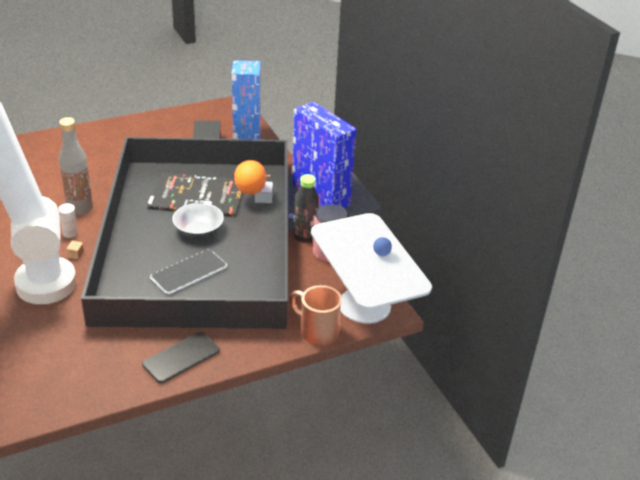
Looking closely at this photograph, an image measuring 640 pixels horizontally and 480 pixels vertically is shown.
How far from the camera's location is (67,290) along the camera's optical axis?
5.998 ft

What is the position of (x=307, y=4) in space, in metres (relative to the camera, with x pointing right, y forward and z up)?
(-0.064, 4.593, 1.215)

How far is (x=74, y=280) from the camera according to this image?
185.1 cm

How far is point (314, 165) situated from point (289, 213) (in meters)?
0.127

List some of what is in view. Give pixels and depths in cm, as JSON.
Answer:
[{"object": "mug", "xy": [316, 321], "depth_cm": 171.9}, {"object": "box", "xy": [324, 153], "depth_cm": 203.5}]

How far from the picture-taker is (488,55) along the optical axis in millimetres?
1918

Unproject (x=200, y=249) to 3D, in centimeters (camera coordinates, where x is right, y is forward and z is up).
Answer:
(-26.5, 197.5, -2.1)

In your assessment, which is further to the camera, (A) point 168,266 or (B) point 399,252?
(A) point 168,266

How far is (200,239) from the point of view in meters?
2.003

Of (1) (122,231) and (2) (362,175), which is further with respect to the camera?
(2) (362,175)

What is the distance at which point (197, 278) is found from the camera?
6.181 ft

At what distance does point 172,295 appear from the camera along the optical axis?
1850 mm

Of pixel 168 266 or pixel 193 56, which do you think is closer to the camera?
pixel 168 266

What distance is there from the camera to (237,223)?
205.6 cm

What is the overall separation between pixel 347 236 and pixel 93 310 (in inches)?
20.73

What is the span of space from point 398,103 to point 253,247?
0.628 m

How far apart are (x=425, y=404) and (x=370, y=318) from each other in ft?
2.424

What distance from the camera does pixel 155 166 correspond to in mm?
2229
